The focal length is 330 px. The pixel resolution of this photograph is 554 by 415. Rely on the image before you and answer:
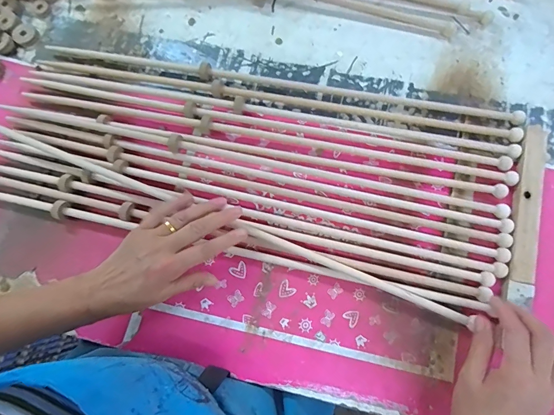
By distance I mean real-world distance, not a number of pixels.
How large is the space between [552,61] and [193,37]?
54.0cm

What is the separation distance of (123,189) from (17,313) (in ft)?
0.598

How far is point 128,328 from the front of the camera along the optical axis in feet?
1.398

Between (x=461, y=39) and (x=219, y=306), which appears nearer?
(x=219, y=306)

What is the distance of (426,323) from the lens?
1.285ft

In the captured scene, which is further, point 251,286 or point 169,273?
point 251,286

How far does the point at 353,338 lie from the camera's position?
39.8 centimetres

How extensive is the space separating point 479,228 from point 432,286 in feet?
0.324

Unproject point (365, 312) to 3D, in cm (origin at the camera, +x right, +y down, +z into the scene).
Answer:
(11.2, 13.2, 40.4)

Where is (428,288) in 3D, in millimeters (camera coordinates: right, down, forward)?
(192, 102, 398)

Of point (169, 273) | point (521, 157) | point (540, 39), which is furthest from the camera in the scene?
point (540, 39)

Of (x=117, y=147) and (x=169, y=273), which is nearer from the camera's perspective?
(x=169, y=273)

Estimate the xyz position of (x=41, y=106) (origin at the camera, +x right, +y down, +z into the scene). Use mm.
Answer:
(-340, -147, 509)

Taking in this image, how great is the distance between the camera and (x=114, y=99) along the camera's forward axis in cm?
49.8

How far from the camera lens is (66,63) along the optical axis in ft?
1.708

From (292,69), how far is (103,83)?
0.921ft

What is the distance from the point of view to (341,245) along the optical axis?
425 mm

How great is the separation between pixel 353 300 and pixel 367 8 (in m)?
0.444

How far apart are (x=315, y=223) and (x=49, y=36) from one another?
503 mm

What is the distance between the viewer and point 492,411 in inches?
11.50

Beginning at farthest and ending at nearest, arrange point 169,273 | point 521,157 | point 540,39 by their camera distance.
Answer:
point 540,39, point 521,157, point 169,273

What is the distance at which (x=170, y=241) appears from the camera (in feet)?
1.211

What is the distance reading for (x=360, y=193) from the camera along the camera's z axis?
0.437 m
